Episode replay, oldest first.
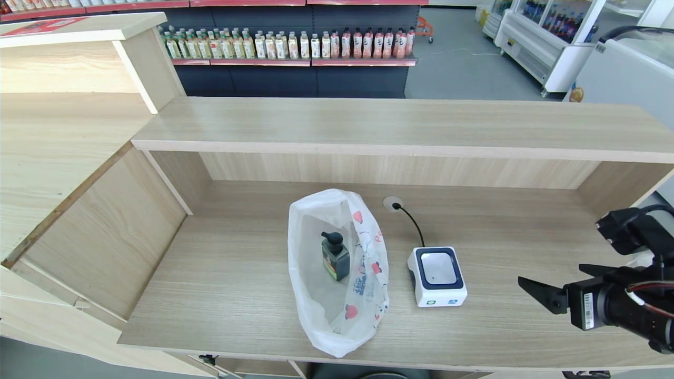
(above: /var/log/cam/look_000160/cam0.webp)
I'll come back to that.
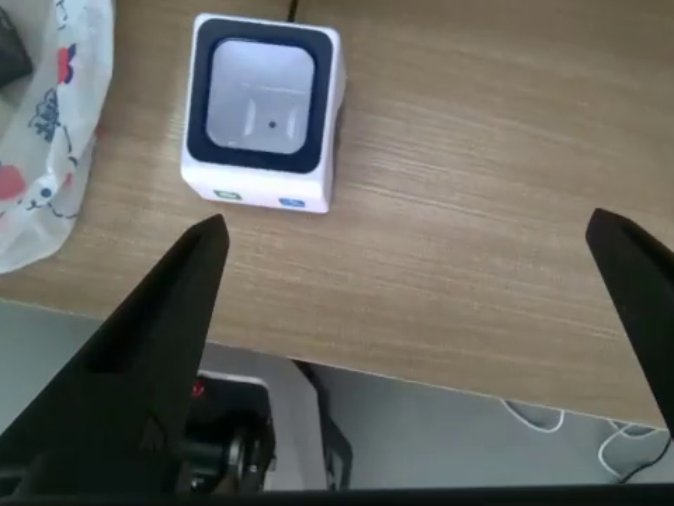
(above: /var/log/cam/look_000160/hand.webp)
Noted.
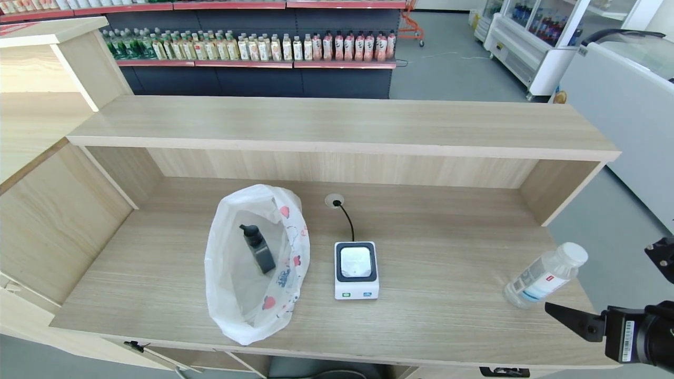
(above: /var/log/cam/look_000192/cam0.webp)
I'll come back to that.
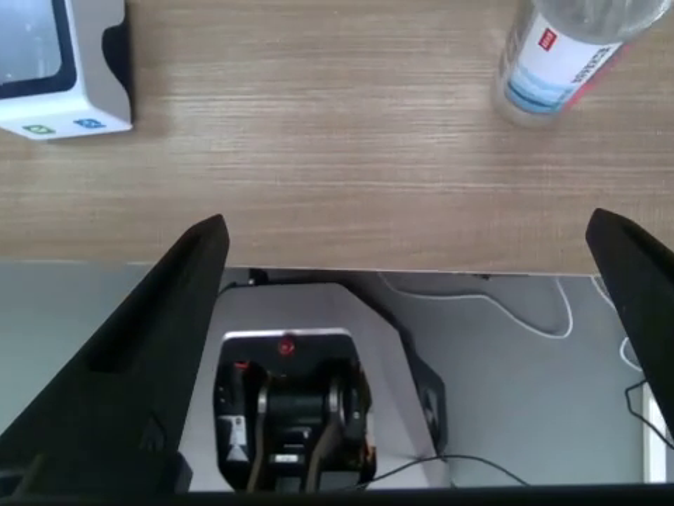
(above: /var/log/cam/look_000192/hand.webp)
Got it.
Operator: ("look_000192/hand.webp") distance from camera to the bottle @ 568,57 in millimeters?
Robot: 197 mm
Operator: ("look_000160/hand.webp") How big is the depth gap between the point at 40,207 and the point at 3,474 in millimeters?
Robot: 235 mm
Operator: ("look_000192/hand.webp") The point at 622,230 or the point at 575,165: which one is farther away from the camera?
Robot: The point at 575,165
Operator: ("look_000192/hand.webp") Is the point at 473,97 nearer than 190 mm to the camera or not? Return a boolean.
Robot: False
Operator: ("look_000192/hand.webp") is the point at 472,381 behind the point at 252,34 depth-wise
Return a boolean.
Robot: True
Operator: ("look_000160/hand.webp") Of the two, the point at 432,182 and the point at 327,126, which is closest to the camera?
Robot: The point at 327,126
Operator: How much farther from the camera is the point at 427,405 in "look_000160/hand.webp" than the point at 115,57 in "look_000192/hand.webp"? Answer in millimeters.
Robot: 653 mm
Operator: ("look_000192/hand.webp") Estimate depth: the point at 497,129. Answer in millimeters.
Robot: 330 mm
